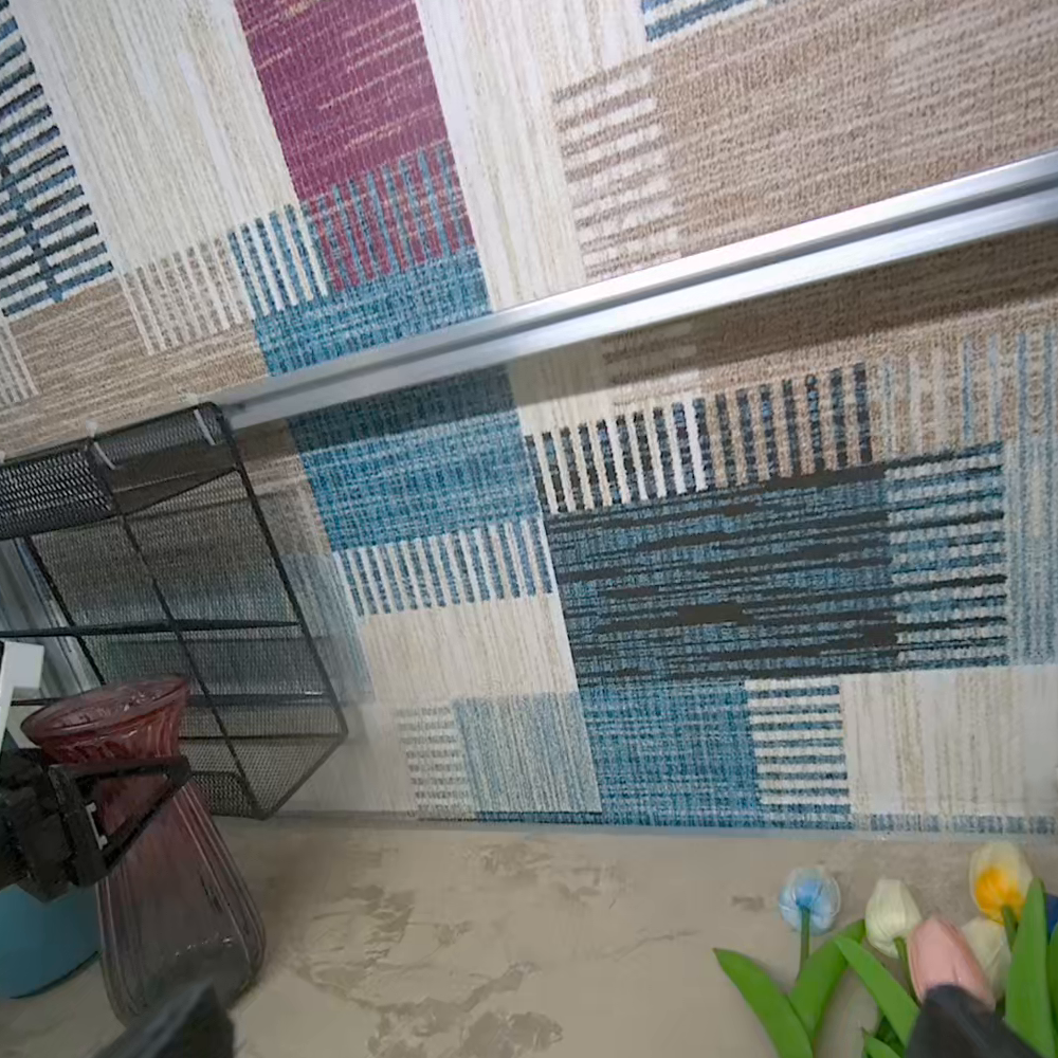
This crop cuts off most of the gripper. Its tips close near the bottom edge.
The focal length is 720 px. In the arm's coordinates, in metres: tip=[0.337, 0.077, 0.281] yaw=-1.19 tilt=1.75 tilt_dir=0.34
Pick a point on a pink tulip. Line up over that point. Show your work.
Pink tulip: at (944, 959)
Spot straight below the gripper: below the image
Offset right in the image ~ 0.150 m
Offset up in the image ~ 0.222 m
Image right, in the arm's axes = (cos(yaw), sin(yaw)) = (cos(-1.19), sin(-1.19)) = (0.372, -0.928)
Image up, in the arm's axes = (-sin(yaw), cos(yaw)) = (0.928, 0.372)
Move = offset right * image right + offset up * image up = 0.150 * (0.372, -0.928) + 0.222 * (0.928, 0.372) = (0.262, -0.057) m
Goal = tip + move = (0.337, 0.077) + (0.262, -0.057) = (0.599, 0.020) m
Distance to move = sqrt(0.262**2 + (-0.057)**2) = 0.268 m
Lined up to begin with (within 0.02 m)? 0.268 >= 0.02, so no
